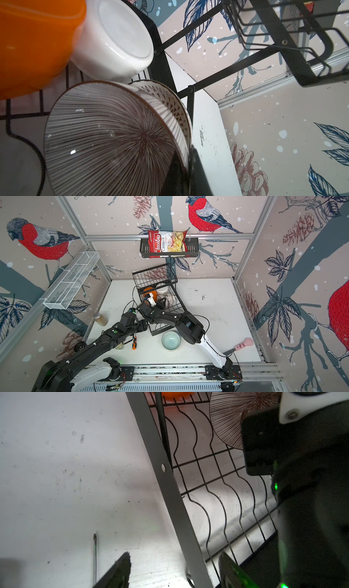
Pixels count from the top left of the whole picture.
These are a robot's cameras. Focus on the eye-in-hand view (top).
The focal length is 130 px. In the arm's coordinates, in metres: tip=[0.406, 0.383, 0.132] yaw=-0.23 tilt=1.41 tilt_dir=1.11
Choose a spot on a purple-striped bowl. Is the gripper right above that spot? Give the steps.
Purple-striped bowl: at (111, 142)
Where the gripper would land: (118, 173)
Offset right in the image ≈ -0.018 m
Offset up in the image ≈ 0.020 m
Image right, in the arm's axes = (cos(yaw), sin(yaw)) = (cos(-0.23), sin(-0.23)) = (0.974, -0.228)
Image up, in the arm's axes = (-sin(yaw), cos(yaw)) = (0.228, 0.974)
Move = offset right × image right + offset up × image up = -0.018 × (0.974, -0.228) + 0.020 × (0.228, 0.974) = (-0.013, 0.024) m
Goal = tip + move = (0.406, 0.383) + (-0.013, 0.024) = (0.393, 0.407) m
Length of the move = √((-0.013)² + 0.024²) = 0.027 m
Lined up (within 0.02 m)? 0.027 ≥ 0.02, so no
